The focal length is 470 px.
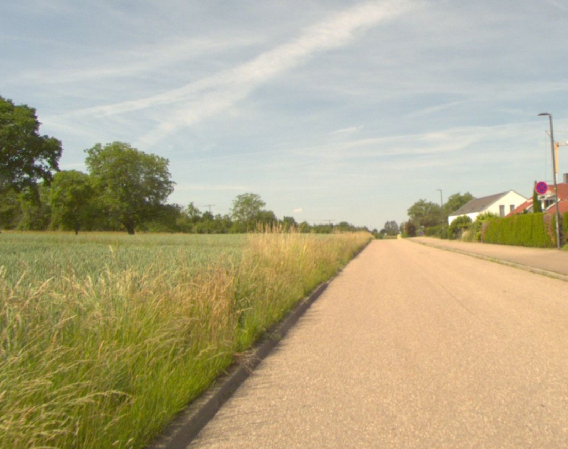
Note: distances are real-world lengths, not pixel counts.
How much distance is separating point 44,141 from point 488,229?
2541 inches

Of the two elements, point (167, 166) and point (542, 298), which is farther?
point (167, 166)

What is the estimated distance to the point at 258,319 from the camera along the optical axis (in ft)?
21.0

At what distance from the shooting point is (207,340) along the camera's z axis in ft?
14.7

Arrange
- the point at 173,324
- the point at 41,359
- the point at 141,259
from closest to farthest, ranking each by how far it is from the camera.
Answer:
the point at 41,359 < the point at 173,324 < the point at 141,259

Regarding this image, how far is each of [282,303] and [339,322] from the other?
105cm

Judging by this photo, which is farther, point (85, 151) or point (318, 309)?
point (85, 151)

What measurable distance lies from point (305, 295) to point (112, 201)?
7288cm

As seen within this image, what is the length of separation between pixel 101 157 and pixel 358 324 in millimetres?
76971

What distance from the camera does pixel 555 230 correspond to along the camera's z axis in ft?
65.0

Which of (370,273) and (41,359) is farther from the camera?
(370,273)

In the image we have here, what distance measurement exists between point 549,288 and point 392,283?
450 centimetres

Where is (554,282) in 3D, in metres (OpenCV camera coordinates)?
(7.11, 1.53, 11.11)

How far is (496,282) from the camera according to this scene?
12239 mm

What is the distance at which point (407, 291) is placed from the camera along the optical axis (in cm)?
1145

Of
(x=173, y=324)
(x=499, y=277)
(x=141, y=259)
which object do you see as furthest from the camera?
(x=499, y=277)

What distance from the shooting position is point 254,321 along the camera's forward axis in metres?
6.31

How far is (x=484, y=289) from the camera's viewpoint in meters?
10.8

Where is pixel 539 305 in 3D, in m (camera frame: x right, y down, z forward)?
(5.03, 1.59, 8.38)

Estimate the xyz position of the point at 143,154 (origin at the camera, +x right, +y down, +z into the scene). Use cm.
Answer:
(-2069, -1097, 7961)

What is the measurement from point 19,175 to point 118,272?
270 feet

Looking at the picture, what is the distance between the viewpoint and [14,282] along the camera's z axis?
7.76m

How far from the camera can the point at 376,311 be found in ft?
29.4
